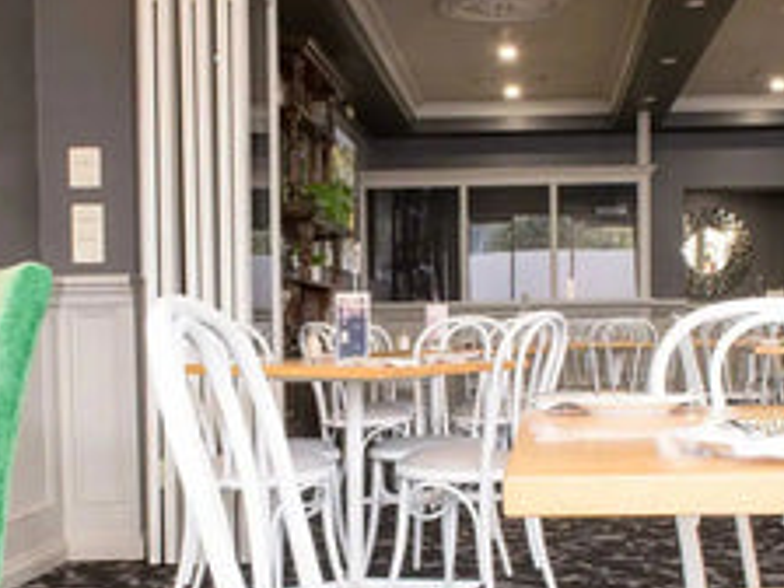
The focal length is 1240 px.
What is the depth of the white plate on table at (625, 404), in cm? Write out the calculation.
Edge pixels: (535, 402), (696, 405)
True size ≈ 23.1 cm
Apparent size = sqrt((696 - 535)^2 + (405 - 402)^2) = 161 px
Depth = focal length * true size / apparent size = 1240 * 23.1 / 161 = 177.9 cm
